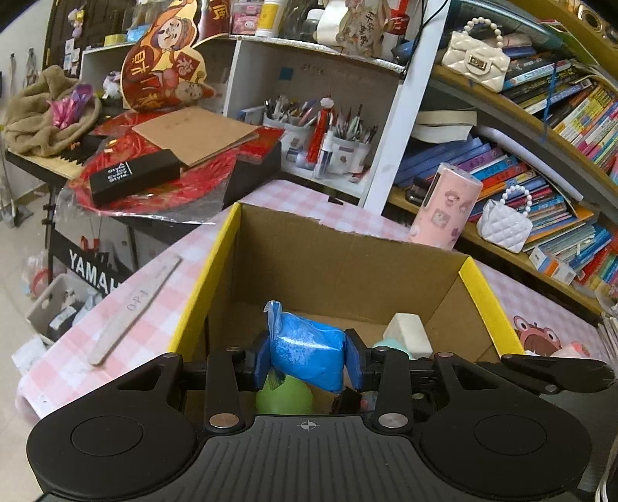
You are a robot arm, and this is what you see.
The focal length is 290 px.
So how far away from us is pixel (234, 35) in this picture?
A. 51.9 centimetres
B. 92.0 centimetres
C. 29.3 centimetres
A

checking depth order, pixel (335, 261) or pixel (90, 296) nearer the camera?
A. pixel (335, 261)
B. pixel (90, 296)
A

From the camera's point of view, is pixel (286, 152) or pixel (352, 311) farther away?
A. pixel (286, 152)
B. pixel (352, 311)
A

Give the 3D distance separating pixel (335, 261) and pixel (352, 311).
A. 7.4 centimetres
B. 5.2 centimetres
C. 3.7 centimetres
D. 2.6 centimetres
A

Camera-to-pixel (138, 65) range?
A. 80.1 centimetres
B. 49.4 centimetres
B

Please estimate how far pixel (90, 296) lies from pixel (384, 210).
A. 102.6 centimetres
B. 55.7 centimetres
A

Estimate how far from the lens pixel (384, 210) is.
A. 61.5 centimetres
B. 43.8 centimetres
C. 31.2 centimetres
A

